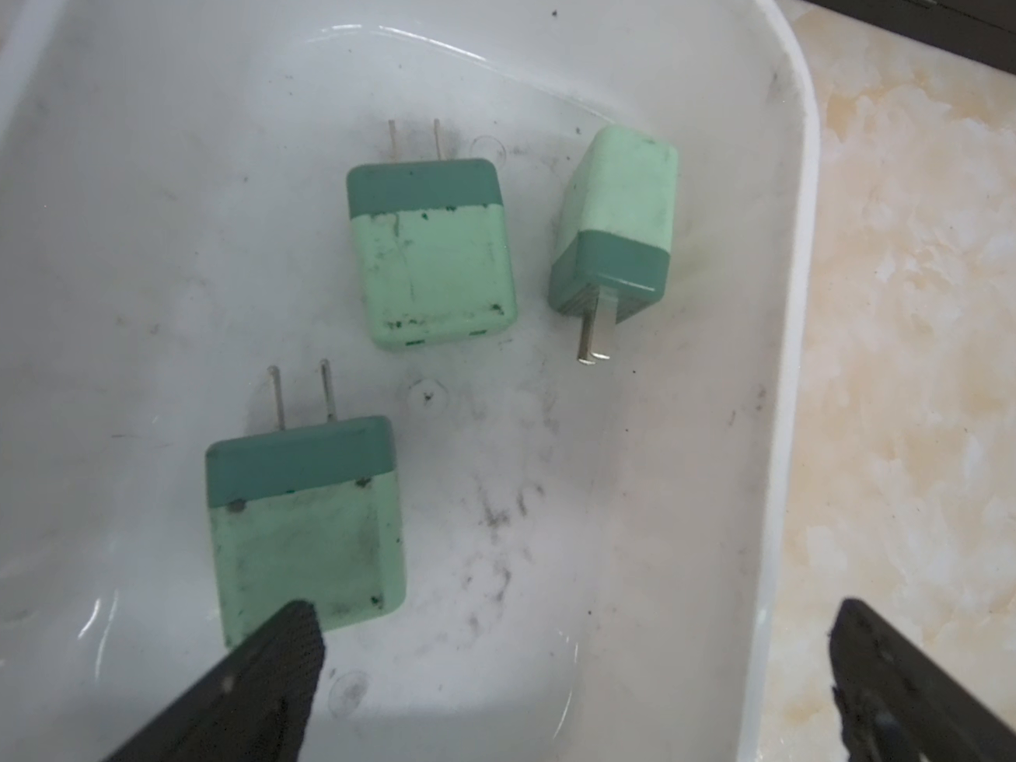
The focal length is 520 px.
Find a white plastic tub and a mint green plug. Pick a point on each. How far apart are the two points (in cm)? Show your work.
White plastic tub: at (127, 261), depth ≈ 12.3 cm
Mint green plug: at (427, 209), depth ≈ 14.0 cm
Difference in the image plane ≈ 6.8 cm
Depth difference = 14.0 − 12.3 = 1.7 cm
Total distance = √(difference in the image plane² + depth difference²) = √(6.8² + 1.7²) = 7.0 cm
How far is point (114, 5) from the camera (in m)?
0.103
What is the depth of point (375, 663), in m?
0.146
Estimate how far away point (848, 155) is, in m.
0.221
